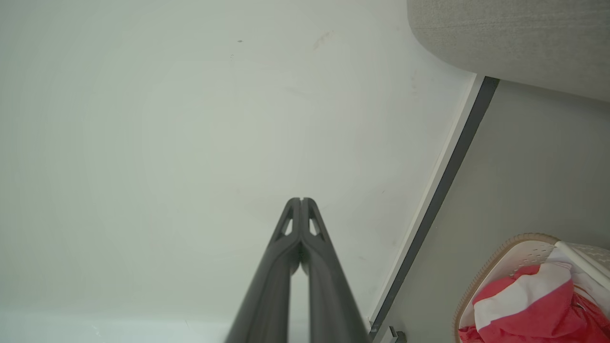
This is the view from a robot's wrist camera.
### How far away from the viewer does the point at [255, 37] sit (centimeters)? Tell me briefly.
The point at [255, 37] is at a depth of 45.6 cm.

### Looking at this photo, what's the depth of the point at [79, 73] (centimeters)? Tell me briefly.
The distance between the lens and the point at [79, 73] is 45.7 cm.

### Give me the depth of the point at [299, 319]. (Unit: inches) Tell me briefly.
The depth of the point at [299, 319] is 36.3 in.

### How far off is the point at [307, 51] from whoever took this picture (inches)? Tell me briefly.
The depth of the point at [307, 51] is 18.7 in.

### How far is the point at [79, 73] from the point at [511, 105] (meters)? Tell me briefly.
Between the point at [79, 73] and the point at [511, 105], the distance is 0.930 m.

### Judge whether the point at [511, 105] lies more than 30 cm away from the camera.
yes

